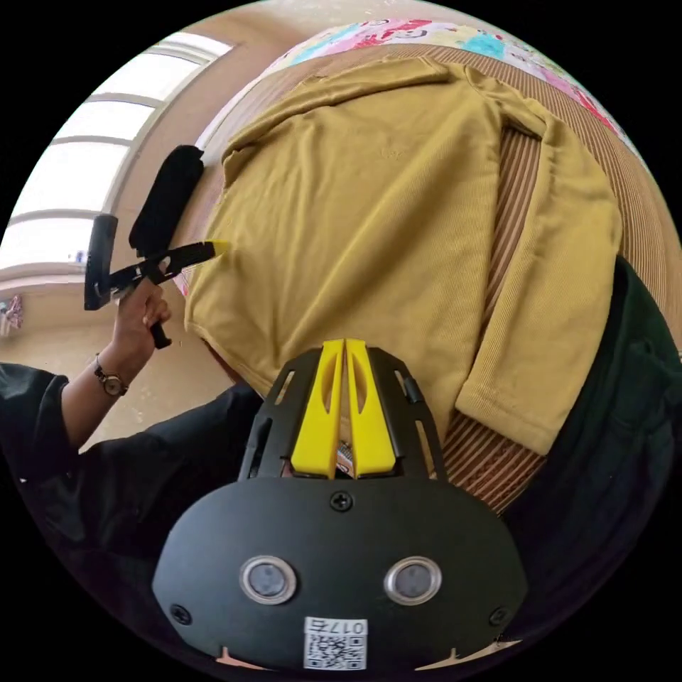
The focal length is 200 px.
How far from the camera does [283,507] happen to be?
42 millimetres

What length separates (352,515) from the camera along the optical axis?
4.1cm

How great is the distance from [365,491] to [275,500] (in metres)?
0.025

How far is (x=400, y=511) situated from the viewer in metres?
0.041

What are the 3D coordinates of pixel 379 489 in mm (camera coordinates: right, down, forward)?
(10, 39, 47)

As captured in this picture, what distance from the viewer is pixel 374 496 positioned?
0.045 meters

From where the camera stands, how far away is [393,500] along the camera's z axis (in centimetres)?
4.4

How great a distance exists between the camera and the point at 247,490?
0.045m

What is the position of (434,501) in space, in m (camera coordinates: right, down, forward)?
(0.026, 0.043, 0.042)

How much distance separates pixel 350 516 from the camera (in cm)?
4.1

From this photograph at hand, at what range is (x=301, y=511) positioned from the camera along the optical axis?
0.042 m
